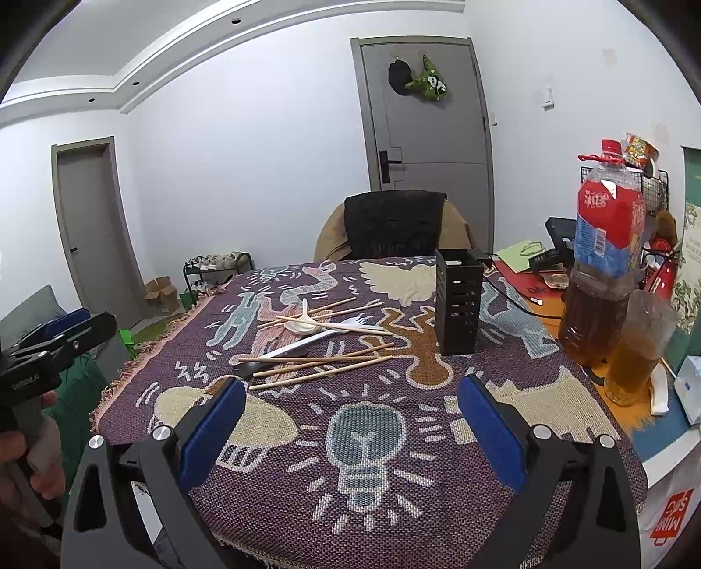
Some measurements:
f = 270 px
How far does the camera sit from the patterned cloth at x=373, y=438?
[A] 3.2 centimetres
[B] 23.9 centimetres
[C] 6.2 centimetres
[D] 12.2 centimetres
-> B
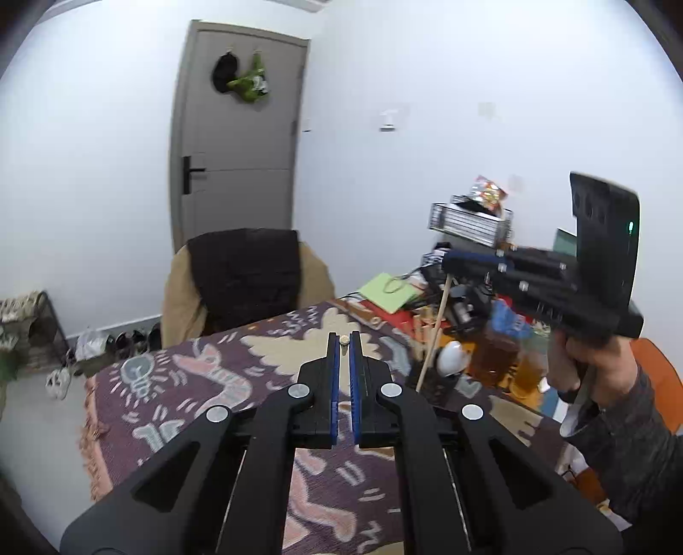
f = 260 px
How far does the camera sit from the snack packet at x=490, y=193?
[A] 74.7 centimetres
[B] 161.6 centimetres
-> A
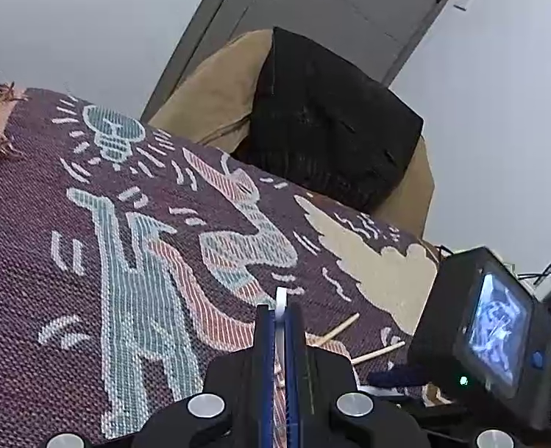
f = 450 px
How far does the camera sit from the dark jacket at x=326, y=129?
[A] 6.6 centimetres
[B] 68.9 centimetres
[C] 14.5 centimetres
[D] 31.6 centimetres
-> B
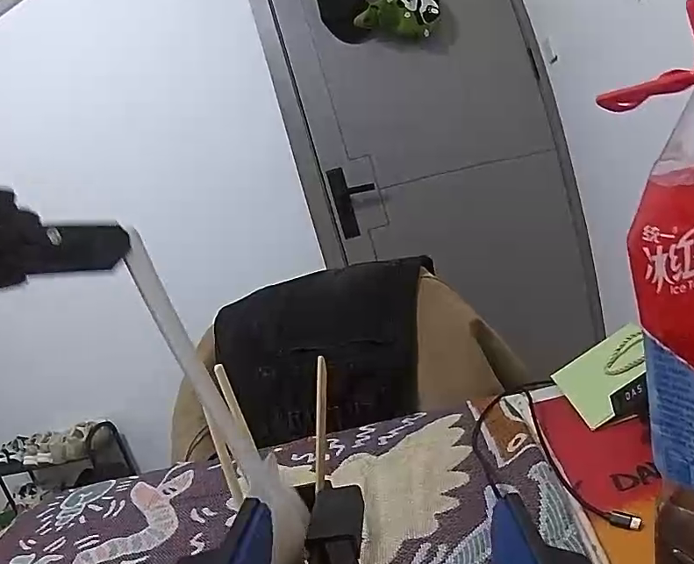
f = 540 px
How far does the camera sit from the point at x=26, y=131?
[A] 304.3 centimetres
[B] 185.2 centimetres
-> B
